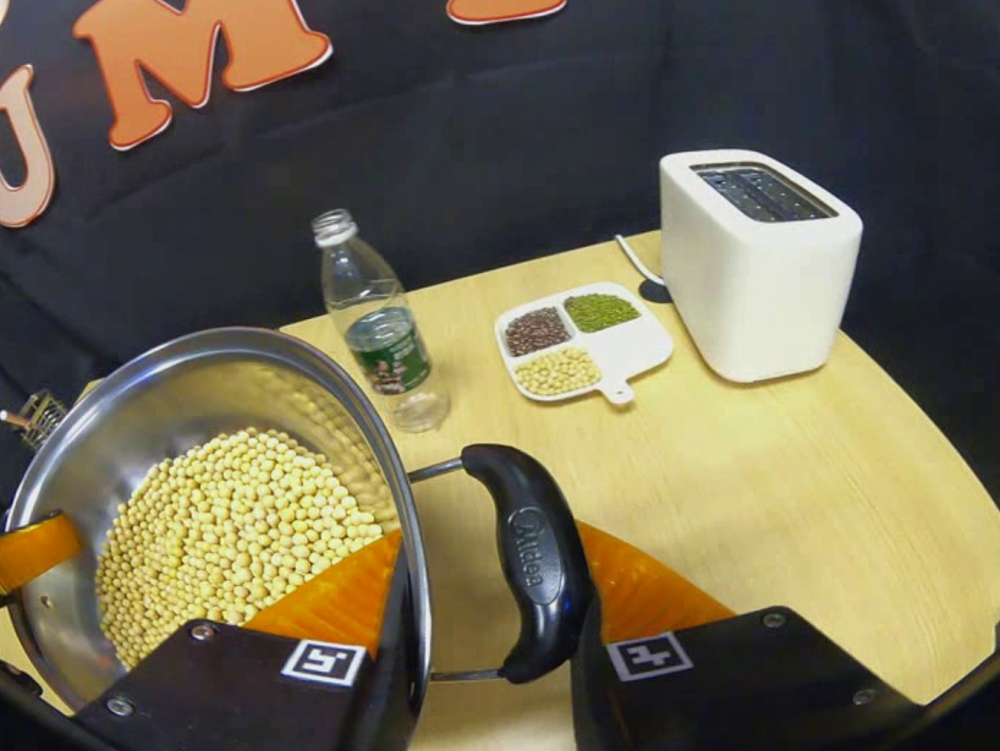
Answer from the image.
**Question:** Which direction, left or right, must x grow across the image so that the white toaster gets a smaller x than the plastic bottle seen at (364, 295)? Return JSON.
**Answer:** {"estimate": "left"}

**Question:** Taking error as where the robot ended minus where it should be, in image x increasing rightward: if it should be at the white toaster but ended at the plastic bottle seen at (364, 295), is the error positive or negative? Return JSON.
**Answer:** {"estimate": "negative"}

